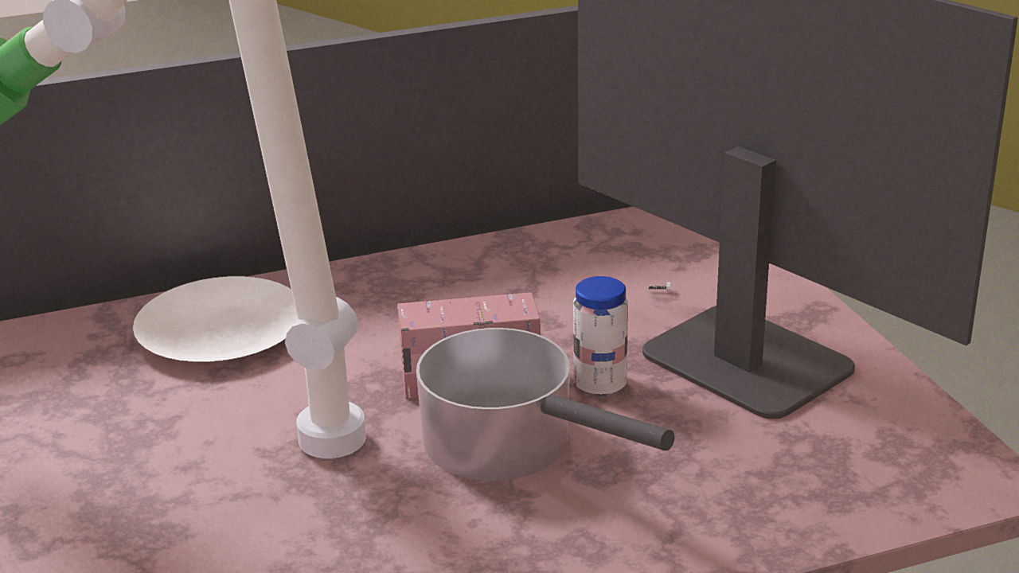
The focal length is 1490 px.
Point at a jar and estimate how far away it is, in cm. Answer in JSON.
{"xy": [600, 335], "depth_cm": 172.5}
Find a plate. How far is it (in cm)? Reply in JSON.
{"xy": [216, 318], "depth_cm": 194.7}
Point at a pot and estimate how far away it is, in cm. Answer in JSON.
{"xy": [506, 381], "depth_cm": 175.8}
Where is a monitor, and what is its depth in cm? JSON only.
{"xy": [800, 163], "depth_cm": 165.2}
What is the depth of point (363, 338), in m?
1.902
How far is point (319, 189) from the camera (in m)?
2.068
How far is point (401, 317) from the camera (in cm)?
175.5
